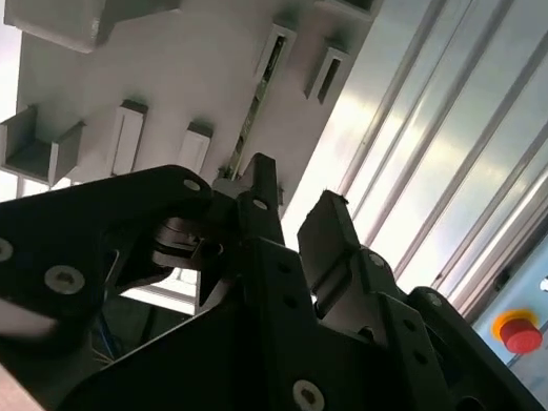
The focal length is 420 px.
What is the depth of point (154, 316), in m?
1.397
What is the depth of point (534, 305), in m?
0.340
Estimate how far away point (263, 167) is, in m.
0.146
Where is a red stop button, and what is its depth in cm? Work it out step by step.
Position in the image: (522, 338)
Edges: (507, 322), (533, 350)
Apparent size = √((533 − 507)² + (350 − 322)²) = 38 px
Actual size ≈ 2.9 cm
Distance = focal length × actual size ÷ apparent size = 420 × 2.9 ÷ 38 = 32.1 cm
